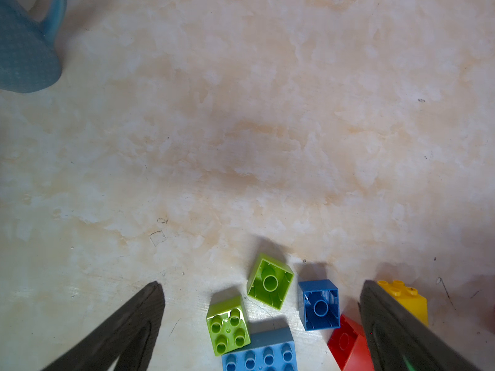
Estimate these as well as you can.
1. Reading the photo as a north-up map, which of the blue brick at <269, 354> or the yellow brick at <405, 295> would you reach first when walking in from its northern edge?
The yellow brick.
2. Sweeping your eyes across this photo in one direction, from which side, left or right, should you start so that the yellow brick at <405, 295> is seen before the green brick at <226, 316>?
Right.
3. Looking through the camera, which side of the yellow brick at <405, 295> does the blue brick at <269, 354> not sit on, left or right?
Right.
